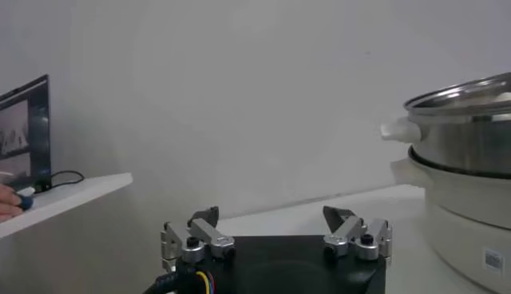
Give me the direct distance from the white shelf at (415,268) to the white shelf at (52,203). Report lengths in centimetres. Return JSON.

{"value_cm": 50.7}

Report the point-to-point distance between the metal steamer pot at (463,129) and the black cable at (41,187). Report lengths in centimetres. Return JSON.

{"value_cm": 67.2}

